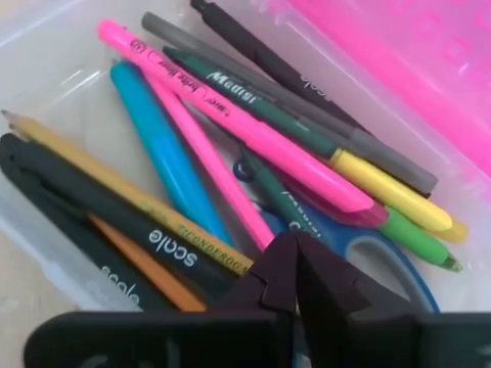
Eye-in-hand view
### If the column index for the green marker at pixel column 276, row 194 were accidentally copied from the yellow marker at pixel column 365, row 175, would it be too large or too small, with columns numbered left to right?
too large

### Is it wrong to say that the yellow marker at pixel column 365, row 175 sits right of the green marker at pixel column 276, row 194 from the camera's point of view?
no

